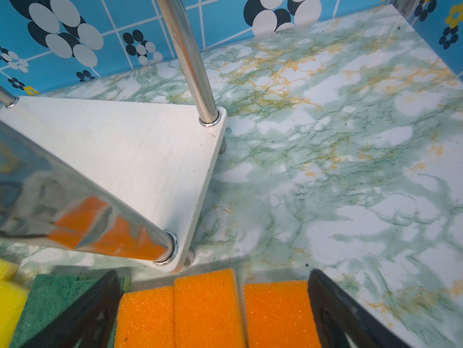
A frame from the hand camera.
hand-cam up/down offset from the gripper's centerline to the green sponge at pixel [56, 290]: 6.2 inches down
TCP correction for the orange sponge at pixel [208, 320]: 0.1 inches to the left and 5.0 inches down
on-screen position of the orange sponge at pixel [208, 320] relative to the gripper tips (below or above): Below
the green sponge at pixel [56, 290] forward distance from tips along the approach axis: 3.9 inches
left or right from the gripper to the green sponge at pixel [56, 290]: Left
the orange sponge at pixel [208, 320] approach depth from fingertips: 1.9 inches
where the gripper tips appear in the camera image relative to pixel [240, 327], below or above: Above
